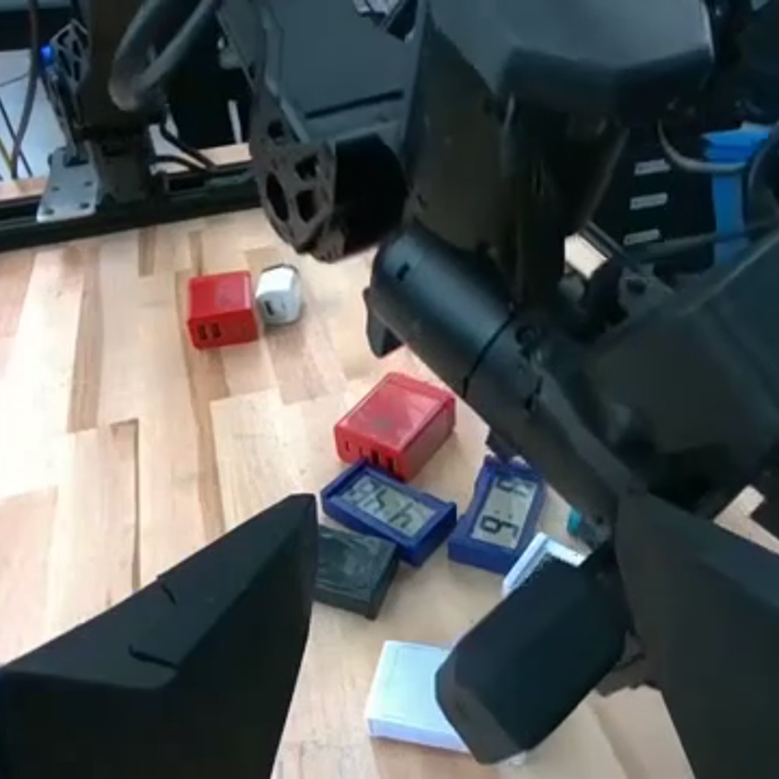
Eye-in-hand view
Query: Suppose the picture is reflected across a vertical line. Would the red block located at (x=219, y=293) then sit to the right or left of the red charger located at (x=392, y=431)?
a) left
b) right
Result: b) right
Query: Is the red block located at (x=219, y=293) closest to the right or left edge of the photo?
a) left
b) right
Result: a) left
